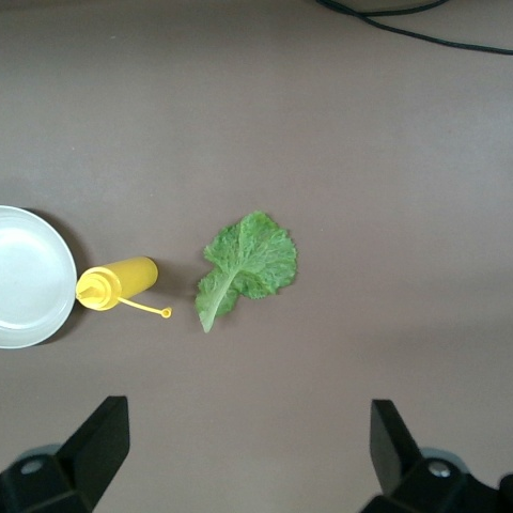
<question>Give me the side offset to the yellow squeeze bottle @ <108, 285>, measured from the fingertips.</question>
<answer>17 centimetres left</answer>
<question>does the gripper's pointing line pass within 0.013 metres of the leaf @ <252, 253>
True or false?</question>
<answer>False</answer>
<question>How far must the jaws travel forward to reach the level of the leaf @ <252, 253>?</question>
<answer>40 centimetres</answer>
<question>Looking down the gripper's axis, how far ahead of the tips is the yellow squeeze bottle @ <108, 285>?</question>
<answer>28 centimetres</answer>
